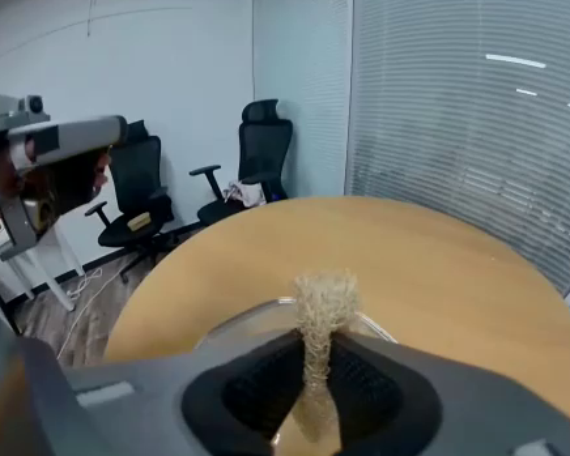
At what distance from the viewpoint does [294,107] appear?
3.985 feet

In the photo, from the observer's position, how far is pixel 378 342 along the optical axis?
8.3 centimetres

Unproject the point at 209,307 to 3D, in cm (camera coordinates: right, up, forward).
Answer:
(-13.3, -13.6, 32.7)

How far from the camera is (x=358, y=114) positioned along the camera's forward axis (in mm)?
826

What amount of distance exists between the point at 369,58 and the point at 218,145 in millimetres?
1474

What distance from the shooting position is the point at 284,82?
3.994 feet

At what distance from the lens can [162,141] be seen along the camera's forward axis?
1.568m

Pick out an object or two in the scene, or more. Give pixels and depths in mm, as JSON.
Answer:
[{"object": "lid", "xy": [242, 322], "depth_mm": 295}]

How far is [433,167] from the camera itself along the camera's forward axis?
0.603m

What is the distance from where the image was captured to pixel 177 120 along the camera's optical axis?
5.046 feet

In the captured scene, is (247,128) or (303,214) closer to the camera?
(303,214)

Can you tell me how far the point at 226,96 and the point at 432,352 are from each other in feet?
6.772

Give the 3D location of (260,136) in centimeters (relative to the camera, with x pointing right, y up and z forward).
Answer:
(-19.3, 67.8, 141.5)

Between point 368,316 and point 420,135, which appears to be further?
point 420,135

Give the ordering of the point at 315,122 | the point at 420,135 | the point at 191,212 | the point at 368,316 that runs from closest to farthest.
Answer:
the point at 368,316
the point at 420,135
the point at 315,122
the point at 191,212

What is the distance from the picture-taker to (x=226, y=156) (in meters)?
1.846

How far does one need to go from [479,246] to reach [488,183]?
0.236 meters

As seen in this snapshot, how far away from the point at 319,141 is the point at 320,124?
0.101 metres
